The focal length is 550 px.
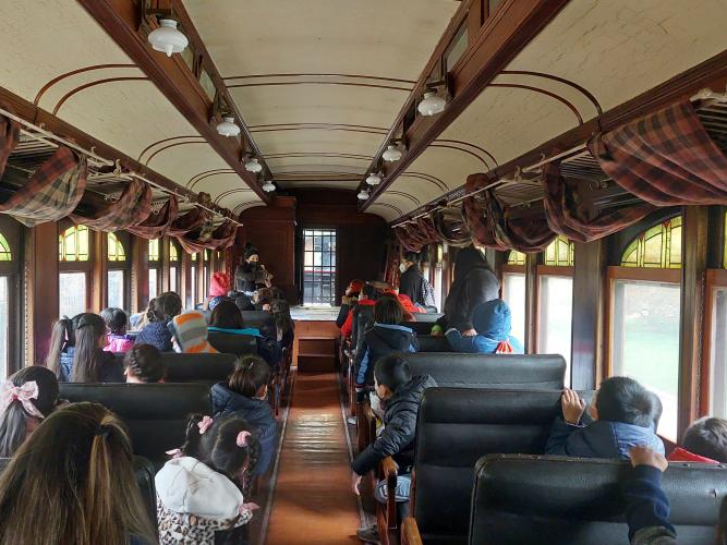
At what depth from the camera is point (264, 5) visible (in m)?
3.16

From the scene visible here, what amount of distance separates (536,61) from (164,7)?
184 centimetres

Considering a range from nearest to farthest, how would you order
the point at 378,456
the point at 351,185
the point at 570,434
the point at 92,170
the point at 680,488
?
1. the point at 680,488
2. the point at 570,434
3. the point at 378,456
4. the point at 92,170
5. the point at 351,185

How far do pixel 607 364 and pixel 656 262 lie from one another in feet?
3.12

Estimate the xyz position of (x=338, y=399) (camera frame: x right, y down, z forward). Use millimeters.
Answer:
(-326, 1610, 6930)

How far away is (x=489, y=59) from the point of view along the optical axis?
2.67m

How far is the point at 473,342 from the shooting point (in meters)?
4.09

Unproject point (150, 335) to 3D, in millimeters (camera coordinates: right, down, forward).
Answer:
(-1580, 465, 3975)

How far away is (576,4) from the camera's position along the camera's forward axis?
210 centimetres

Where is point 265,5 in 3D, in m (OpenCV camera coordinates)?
(-0.57, -1.55, 3.16)

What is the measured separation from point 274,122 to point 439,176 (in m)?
1.94

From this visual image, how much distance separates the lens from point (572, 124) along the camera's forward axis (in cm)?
328

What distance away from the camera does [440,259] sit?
9770 mm

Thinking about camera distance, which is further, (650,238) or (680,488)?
(650,238)

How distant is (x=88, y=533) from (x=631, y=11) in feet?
7.63

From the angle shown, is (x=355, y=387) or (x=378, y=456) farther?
(x=355, y=387)

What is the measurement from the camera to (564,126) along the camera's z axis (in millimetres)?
3373

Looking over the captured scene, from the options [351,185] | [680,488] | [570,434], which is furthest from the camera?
[351,185]

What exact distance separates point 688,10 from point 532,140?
188 centimetres

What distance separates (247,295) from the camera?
788cm

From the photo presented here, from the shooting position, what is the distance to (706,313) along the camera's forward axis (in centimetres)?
298

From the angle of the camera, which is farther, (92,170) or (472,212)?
(472,212)

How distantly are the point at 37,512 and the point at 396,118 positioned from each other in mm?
5115
